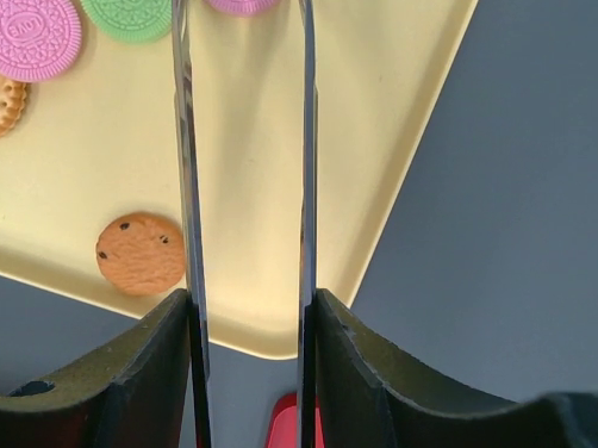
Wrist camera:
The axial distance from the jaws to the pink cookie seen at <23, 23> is 112mm.
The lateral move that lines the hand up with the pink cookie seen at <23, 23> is 96mm to the left.
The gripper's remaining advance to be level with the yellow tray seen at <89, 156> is 89mm.
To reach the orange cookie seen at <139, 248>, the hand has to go left.
